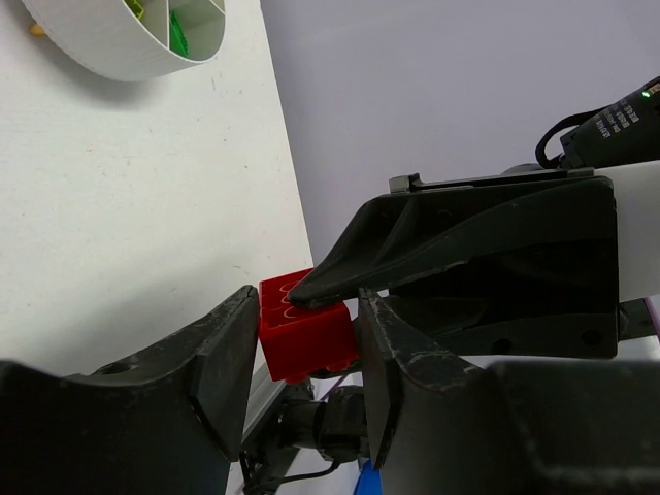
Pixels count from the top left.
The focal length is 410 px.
Of pixel x=369, y=93 and pixel x=391, y=399, the one nearer the lens is pixel x=391, y=399.
Of pixel x=618, y=367 and pixel x=198, y=386, the one nearer the lens is pixel x=618, y=367.
Of pixel x=495, y=41 and pixel x=104, y=118, the one nearer the lens is pixel x=104, y=118.
The distance between the lens and pixel x=357, y=427 is 49.0 cm.
The distance from pixel x=495, y=41 to pixel x=357, y=427 is 58.7 cm.
